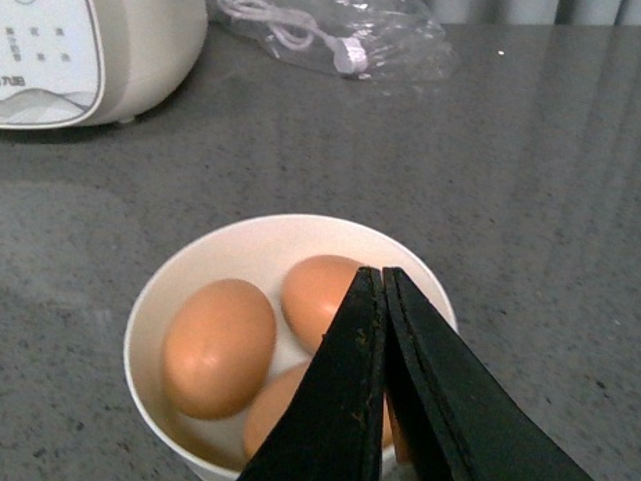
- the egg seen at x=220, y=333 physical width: 3.9 centimetres
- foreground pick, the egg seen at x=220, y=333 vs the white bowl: The egg
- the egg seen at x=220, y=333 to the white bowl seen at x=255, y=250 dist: 4.9 centimetres
